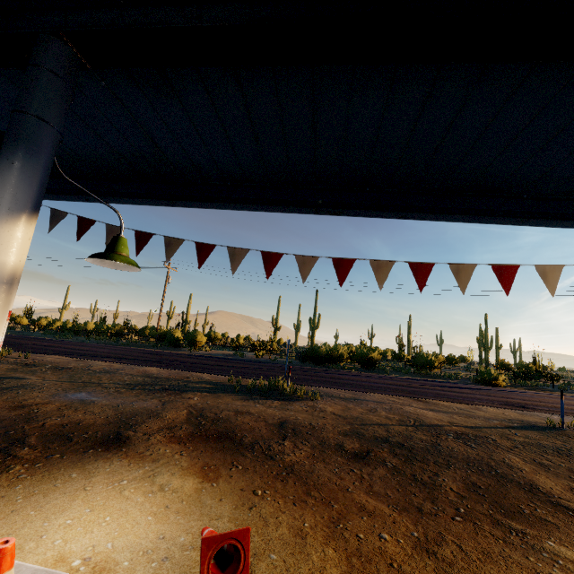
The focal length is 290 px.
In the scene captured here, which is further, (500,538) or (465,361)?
(465,361)

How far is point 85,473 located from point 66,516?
88cm

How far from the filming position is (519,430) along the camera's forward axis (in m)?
7.91

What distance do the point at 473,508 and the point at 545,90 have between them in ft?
16.4

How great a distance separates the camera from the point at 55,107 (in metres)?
2.09

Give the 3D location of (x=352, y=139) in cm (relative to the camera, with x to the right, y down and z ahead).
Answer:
(71, -159, 310)

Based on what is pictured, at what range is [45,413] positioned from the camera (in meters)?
5.87

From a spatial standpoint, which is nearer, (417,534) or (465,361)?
(417,534)

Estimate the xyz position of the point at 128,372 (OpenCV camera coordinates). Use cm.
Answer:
(-600, 325, 1088)

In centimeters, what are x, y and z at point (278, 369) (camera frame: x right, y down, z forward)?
(-49, 474, 1659)

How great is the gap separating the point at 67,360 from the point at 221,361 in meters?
7.78

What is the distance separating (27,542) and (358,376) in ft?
52.5

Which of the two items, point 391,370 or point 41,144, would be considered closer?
point 41,144

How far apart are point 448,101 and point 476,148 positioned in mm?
794

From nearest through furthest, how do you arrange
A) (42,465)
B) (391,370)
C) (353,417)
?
1. (42,465)
2. (353,417)
3. (391,370)

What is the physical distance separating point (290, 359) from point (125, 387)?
53.7 feet

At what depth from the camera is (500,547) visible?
10.7 ft

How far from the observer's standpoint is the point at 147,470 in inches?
158

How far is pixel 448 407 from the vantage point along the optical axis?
10070 millimetres

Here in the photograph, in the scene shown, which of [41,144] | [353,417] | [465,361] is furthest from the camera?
[465,361]

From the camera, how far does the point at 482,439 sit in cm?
684

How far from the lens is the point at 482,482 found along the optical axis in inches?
187

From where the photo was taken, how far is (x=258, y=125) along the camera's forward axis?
3.05m
